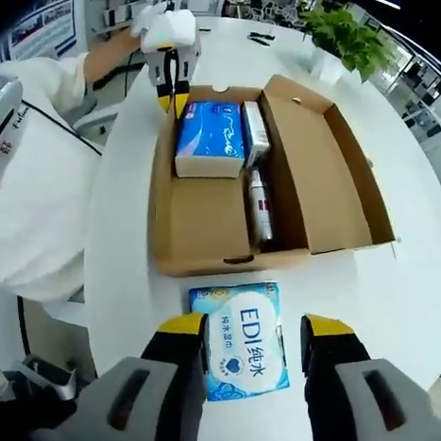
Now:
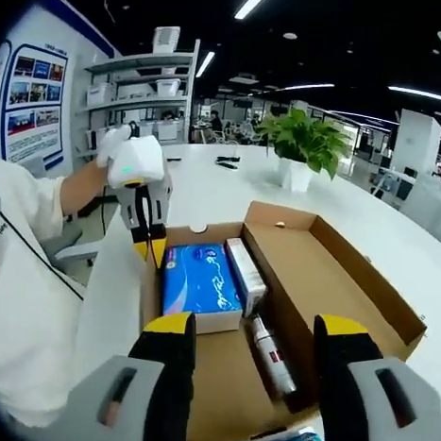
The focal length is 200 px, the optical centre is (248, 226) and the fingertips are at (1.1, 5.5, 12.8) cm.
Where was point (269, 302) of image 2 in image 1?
[269, 160]
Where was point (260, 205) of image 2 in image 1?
[281, 78]
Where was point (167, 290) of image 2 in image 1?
[183, 135]
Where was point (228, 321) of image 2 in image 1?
[230, 168]
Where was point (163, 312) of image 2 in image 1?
[177, 152]
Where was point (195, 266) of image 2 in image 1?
[211, 118]
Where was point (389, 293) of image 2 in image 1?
[376, 198]
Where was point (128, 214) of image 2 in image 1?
[156, 73]
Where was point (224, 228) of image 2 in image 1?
[244, 91]
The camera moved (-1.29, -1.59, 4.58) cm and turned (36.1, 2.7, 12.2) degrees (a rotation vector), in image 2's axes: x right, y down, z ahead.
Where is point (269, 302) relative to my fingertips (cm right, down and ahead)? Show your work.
Match in image 1: (269, 160)
Lens distortion: too large to triangulate
Depth ≈ 24.5 cm
Right of the camera ≈ 2.7 cm
Down from the camera ≈ 9.9 cm
Offset = (right, down, depth) - fingertips = (2.7, 9.9, 24.5) - (1.1, 5.5, 12.8) = (1.6, 4.4, 11.7) cm
Between the fingers? no
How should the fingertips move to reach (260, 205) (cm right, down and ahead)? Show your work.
Match in image 1: (281, 78)
Lens distortion: too large to triangulate
Depth ≈ 33.8 cm
Right of the camera = (x - centre x) × depth / focal length = (260 - 248) × 33.8 / 200 = 2.0 cm
Down from the camera = (y - centre y) × depth / focal length = (205 - 226) × 33.8 / 200 = -3.5 cm
Offset = (right, down, depth) - fingertips = (2.0, -3.5, 33.8) - (1.1, 5.5, 12.8) = (0.9, -9.0, 21.0) cm
Between the fingers? no
